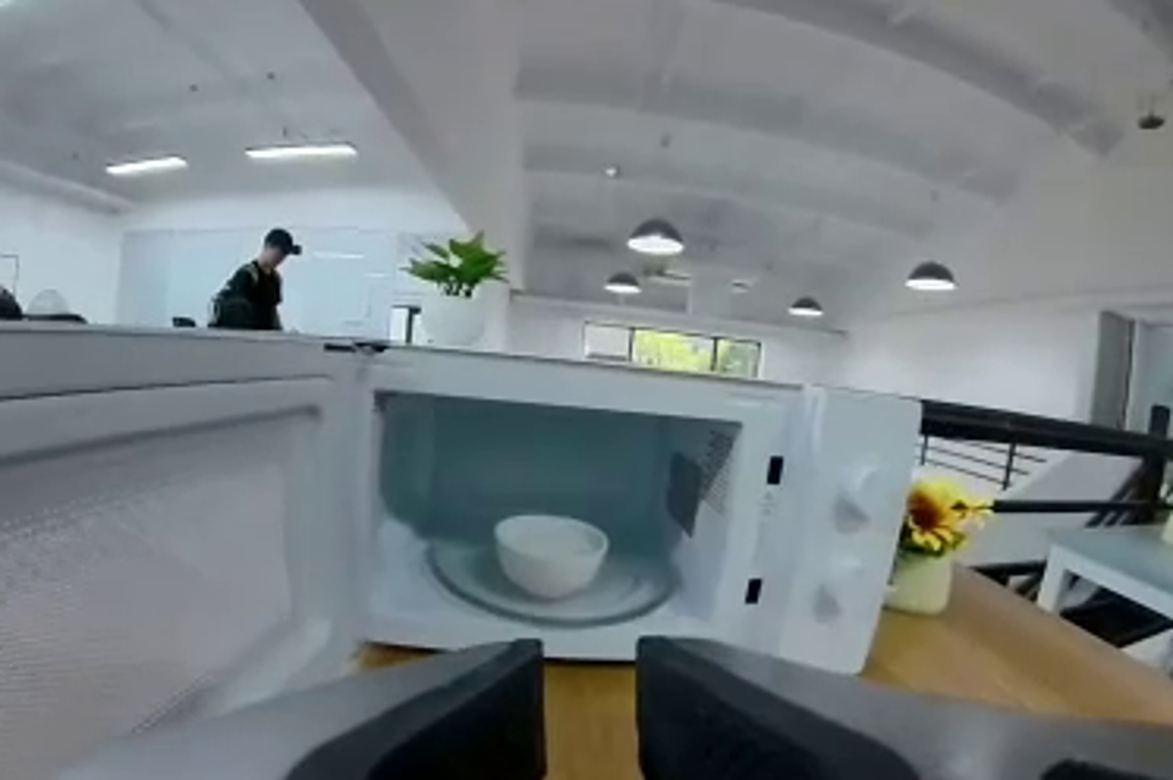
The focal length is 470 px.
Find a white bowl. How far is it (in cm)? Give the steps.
Pixel: (555, 558)
Opposite edges: (501, 558), (602, 558)
Size in the image = 602 − 501 = 101 px
True size ≈ 8.6 cm
Distance = focal length × true size ÷ size in the image = 470 × 8.6 ÷ 101 = 40.0 cm
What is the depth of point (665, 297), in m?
6.347
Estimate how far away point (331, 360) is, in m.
0.275
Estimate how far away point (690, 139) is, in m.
4.198
